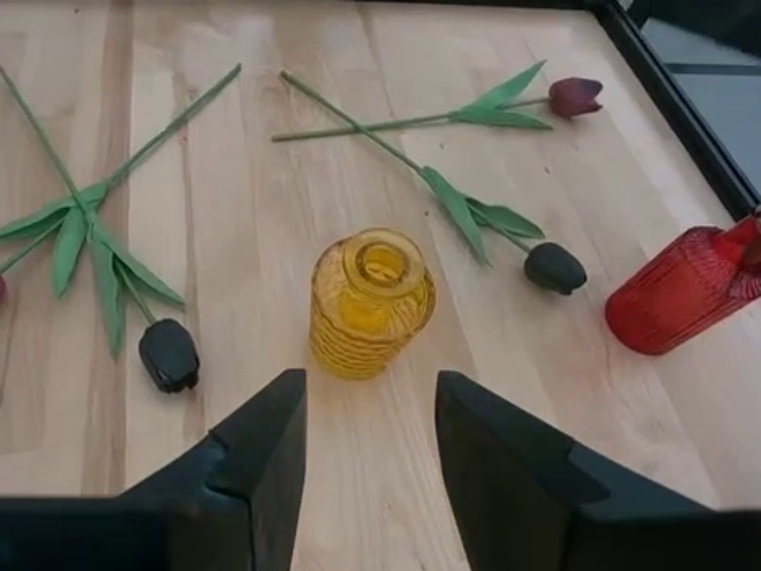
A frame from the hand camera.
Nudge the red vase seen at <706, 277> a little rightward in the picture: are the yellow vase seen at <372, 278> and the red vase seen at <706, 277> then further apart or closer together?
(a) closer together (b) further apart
b

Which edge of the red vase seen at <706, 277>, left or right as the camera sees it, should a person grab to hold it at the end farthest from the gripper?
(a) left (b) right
b

